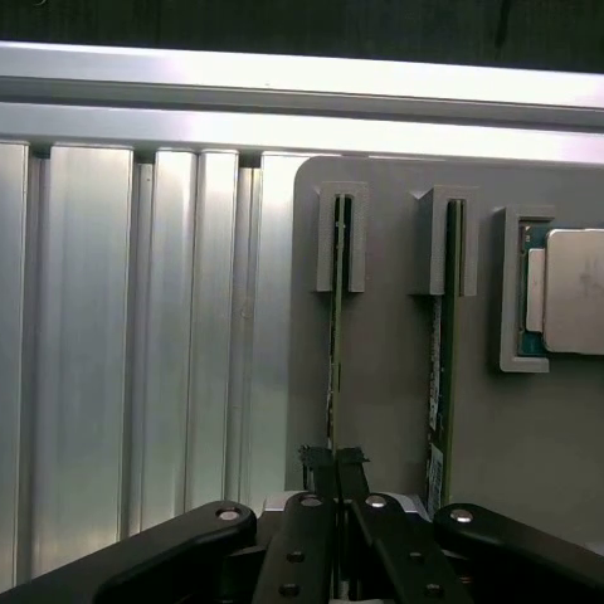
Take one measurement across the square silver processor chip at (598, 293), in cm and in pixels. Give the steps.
Real size ≈ 4.3 cm
Edges: (597, 354), (601, 230)
Apparent size = √((601 - 597)² + (354 - 230)²) = 124 px
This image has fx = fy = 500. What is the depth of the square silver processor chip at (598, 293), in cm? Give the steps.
Distance from the camera = focal length · real size / apparent size = 500 · 4.3 / 124 = 17.3 cm
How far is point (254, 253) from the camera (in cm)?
18.9
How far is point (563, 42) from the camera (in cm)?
104.5
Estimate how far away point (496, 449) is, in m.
0.182
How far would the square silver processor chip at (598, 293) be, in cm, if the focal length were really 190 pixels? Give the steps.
Distance from the camera = focal length · real size / apparent size = 190 · 4.3 / 124 = 6.6 cm
